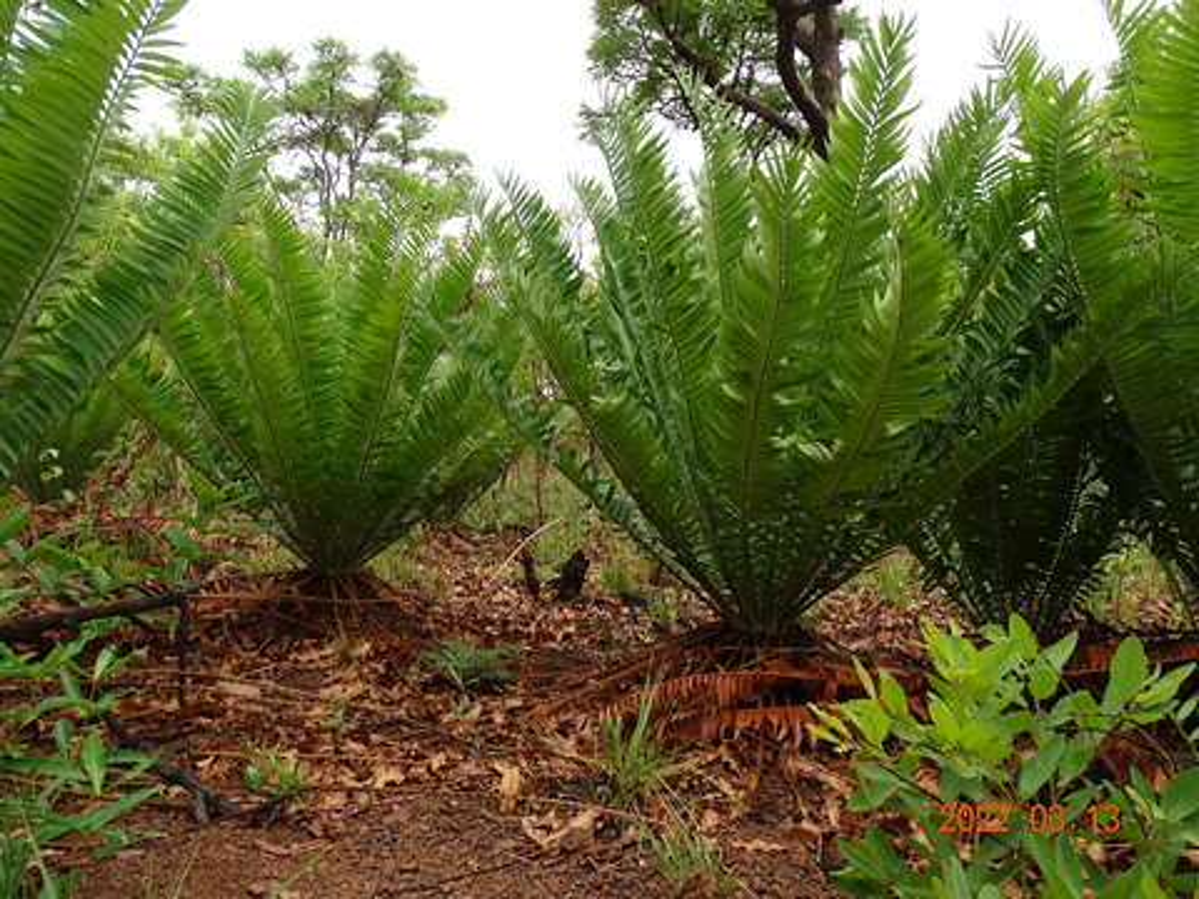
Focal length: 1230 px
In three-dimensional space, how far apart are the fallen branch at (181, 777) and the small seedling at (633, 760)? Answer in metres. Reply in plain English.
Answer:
Estimated: 0.95 m.
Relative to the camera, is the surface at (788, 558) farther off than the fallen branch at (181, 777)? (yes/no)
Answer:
yes
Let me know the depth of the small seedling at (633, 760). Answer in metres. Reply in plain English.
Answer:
It's roughly 2.71 m from the lens.
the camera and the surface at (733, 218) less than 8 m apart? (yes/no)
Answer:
yes
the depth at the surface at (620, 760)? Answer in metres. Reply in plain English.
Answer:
It's about 2.73 m away.
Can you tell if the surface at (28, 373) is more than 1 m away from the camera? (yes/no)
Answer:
yes
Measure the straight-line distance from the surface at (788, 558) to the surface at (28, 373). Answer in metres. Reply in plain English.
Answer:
It's about 1.84 m.
